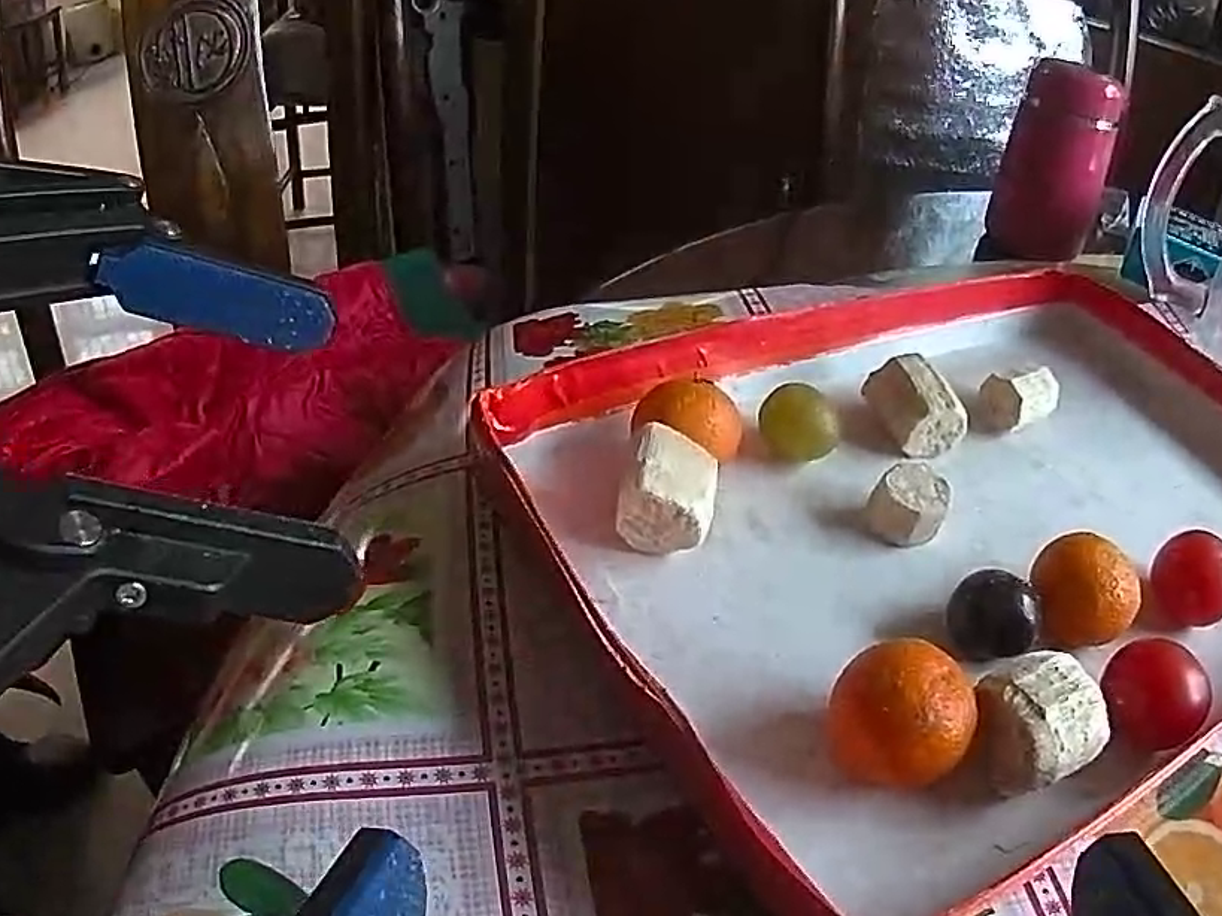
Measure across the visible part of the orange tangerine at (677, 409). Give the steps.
Physical span ~ 3.3 cm
Endpoints: (642, 398), (743, 430)
Apparent span = sqrt((743 - 642)**2 + (430 - 398)**2) = 106 px
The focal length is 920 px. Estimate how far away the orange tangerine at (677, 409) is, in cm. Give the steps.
Distance from the camera = focal length * physical span / apparent span = 920 * 3.3 / 106 = 28.6 cm
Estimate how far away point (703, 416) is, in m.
0.280
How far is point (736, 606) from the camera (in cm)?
26.3
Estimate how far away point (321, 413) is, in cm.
63.1
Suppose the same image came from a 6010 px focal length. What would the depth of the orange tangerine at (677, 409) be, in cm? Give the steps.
Distance from the camera = focal length * physical span / apparent span = 6010 * 3.3 / 106 = 187.1 cm
